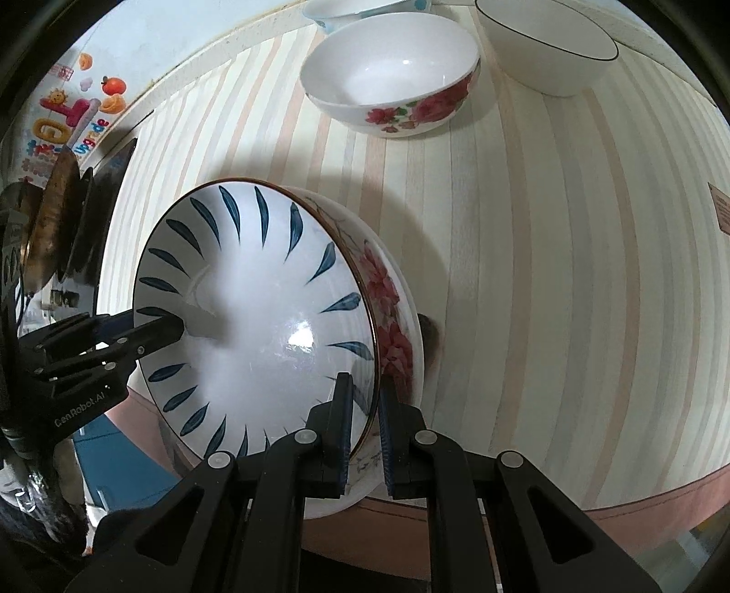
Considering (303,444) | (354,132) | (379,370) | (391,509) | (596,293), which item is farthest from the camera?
(354,132)

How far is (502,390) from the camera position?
0.468ft

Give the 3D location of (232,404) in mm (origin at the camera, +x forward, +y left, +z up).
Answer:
(163, 85, -61)

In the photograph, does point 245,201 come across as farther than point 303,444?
Yes

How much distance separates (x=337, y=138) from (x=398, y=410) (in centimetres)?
19.2

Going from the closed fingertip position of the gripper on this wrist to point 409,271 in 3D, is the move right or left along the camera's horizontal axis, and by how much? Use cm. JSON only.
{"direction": "right", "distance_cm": 2.7}

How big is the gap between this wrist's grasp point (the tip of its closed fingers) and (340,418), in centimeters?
4.5

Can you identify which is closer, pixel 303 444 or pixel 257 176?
pixel 303 444

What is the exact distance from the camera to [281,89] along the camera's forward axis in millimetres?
208

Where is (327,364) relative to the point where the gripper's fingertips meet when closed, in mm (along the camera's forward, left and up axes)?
(13, 19, 9)

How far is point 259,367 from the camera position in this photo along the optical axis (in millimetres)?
160

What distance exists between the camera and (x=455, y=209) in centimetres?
15.6

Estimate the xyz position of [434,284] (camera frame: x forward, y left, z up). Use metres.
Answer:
(0.158, -0.041, 0.015)

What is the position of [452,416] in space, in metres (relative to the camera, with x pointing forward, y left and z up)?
(0.150, -0.052, -0.061)

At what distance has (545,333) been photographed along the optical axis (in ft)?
0.45

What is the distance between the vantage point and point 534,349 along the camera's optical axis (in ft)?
0.45

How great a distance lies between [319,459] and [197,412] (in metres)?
0.14

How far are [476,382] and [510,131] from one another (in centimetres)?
16.9

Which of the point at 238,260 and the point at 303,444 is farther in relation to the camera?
the point at 238,260

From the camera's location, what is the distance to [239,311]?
16.0 cm

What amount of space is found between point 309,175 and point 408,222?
0.09m

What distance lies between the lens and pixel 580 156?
129 mm

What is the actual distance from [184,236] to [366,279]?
0.416ft

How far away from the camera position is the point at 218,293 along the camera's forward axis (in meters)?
0.16

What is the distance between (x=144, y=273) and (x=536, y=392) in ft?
0.86

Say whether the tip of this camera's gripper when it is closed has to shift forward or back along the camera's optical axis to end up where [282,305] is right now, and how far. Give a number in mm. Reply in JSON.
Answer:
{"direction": "forward", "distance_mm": 21}

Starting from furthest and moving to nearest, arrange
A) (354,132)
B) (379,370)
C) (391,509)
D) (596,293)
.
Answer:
(354,132) → (391,509) → (596,293) → (379,370)
